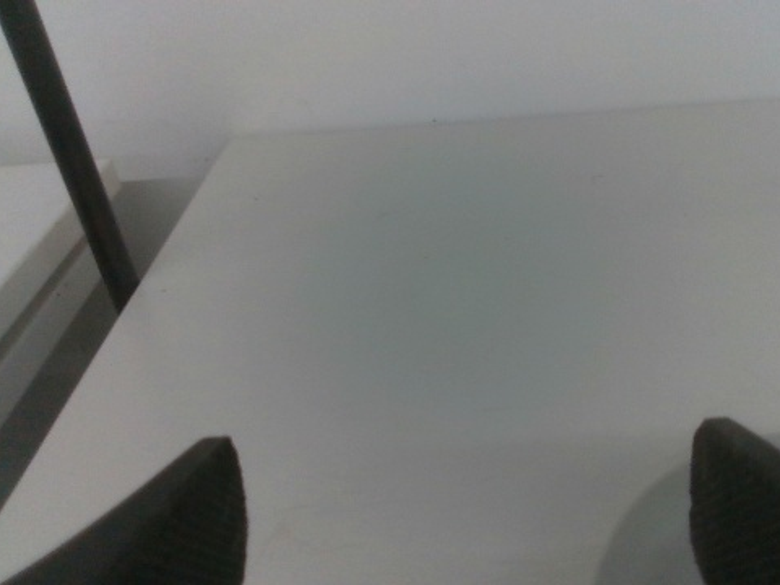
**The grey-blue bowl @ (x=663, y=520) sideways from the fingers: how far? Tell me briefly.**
Taken left-right from the claw, the grey-blue bowl @ (x=663, y=520) is located 7.2 centimeters right.

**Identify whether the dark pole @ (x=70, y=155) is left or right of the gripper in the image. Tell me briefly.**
The dark pole @ (x=70, y=155) lies to the gripper's left.

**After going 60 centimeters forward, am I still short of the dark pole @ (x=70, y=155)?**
No

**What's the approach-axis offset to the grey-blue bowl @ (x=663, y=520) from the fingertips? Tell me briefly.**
The approach depth from the fingertips to the grey-blue bowl @ (x=663, y=520) is about 11.6 centimeters.

